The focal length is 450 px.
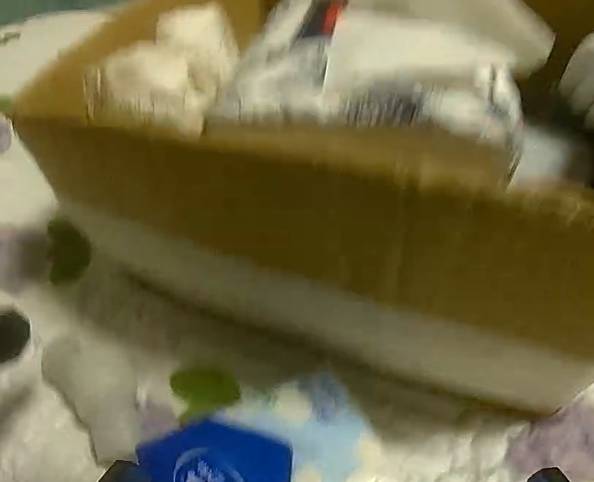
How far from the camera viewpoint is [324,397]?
0.135 m

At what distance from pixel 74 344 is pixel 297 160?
142mm

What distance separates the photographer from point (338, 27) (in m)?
0.131

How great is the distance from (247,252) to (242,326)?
66 millimetres

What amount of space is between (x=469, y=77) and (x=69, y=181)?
0.439ft

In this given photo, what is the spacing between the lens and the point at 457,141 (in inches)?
4.05

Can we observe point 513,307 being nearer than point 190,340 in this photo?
Yes

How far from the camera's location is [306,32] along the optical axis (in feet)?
0.434

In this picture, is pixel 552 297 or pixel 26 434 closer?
pixel 552 297

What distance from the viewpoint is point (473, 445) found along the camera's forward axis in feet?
0.460

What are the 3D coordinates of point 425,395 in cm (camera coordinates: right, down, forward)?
(4.7, 5.6, 15.4)

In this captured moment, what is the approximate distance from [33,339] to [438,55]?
20.9 cm

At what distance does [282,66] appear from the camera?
0.120m

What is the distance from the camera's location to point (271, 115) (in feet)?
0.366

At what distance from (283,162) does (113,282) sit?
159 mm

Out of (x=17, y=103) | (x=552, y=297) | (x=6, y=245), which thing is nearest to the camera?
(x=552, y=297)

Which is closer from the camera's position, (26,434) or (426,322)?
(426,322)

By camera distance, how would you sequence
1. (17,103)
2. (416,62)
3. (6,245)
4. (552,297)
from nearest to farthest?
(552,297) < (416,62) < (17,103) < (6,245)

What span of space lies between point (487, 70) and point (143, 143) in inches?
3.57

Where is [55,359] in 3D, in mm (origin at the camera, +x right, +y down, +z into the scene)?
(-104, 45, 168)

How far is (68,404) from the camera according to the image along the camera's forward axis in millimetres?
169

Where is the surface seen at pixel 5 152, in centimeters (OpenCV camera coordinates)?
(-19.7, -7.1, 25.6)

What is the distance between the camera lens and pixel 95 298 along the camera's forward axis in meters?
0.211
